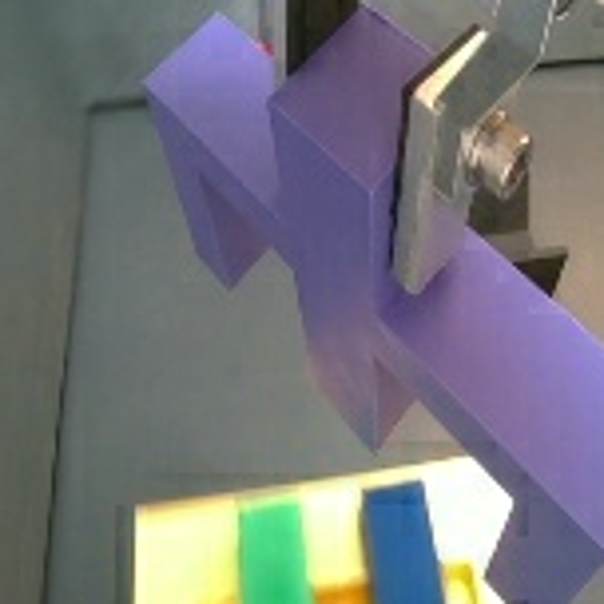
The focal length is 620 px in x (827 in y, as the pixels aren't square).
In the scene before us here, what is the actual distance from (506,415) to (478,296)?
2.6 cm

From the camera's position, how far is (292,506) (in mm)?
348

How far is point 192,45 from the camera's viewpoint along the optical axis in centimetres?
21.4

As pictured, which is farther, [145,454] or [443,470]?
[145,454]

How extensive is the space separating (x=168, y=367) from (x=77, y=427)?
74 millimetres

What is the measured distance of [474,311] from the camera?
16.2 centimetres

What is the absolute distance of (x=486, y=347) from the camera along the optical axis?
15.8cm

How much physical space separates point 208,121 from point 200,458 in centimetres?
28.4

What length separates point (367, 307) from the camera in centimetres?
16.6

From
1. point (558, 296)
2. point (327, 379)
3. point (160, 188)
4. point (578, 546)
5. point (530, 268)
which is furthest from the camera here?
point (160, 188)

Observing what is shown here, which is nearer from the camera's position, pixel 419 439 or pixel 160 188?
pixel 419 439

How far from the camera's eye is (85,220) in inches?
22.11

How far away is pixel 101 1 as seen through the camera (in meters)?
0.61

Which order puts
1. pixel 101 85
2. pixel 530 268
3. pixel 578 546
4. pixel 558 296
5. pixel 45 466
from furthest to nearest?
pixel 101 85 → pixel 558 296 → pixel 530 268 → pixel 45 466 → pixel 578 546

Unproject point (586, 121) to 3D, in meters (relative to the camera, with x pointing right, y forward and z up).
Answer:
(0.284, 0.610, 0.135)

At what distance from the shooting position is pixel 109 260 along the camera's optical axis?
0.54 meters

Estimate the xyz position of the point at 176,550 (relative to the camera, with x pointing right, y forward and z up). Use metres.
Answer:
(-0.073, 0.364, -0.109)

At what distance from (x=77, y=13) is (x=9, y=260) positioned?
9.09 inches

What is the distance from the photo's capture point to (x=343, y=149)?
140 mm

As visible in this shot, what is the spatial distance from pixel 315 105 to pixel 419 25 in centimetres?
50.7

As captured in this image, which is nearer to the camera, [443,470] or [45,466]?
[443,470]

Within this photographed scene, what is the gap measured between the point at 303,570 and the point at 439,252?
21.6cm

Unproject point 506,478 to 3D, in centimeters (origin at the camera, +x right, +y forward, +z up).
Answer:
(5.2, 15.4, -3.4)
